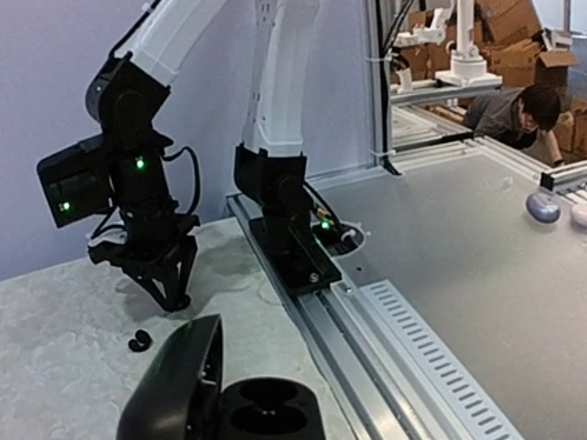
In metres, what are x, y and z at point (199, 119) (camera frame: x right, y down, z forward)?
(-0.149, -0.163, 0.734)

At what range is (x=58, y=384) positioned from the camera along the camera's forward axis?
1.469 ft

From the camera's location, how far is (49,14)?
0.58m

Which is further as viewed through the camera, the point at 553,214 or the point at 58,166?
the point at 553,214

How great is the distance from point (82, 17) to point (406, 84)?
93.4cm

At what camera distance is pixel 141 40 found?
40.5 cm

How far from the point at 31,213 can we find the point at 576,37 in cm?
506.6

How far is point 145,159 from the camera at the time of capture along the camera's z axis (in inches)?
17.45

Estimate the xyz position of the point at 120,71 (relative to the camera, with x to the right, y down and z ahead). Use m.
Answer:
(-0.157, -0.140, 0.399)

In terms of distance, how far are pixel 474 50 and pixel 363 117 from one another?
668 millimetres

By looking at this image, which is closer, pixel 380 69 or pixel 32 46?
pixel 32 46

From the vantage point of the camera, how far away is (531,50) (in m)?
3.61

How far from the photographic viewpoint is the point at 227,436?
87 millimetres

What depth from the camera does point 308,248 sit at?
0.60 meters

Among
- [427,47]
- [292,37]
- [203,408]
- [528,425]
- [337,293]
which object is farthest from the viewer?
[427,47]

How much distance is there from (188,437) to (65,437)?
0.41 m

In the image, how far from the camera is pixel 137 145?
42.8 cm

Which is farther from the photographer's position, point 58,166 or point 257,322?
point 257,322

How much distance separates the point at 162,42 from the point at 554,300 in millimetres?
505

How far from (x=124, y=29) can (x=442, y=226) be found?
545 mm

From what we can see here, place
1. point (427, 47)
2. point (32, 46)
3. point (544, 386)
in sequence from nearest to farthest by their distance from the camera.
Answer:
point (544, 386) < point (32, 46) < point (427, 47)

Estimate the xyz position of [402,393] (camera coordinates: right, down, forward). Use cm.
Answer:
(10.2, 15.8, 40.3)

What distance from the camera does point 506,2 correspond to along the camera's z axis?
11.651ft
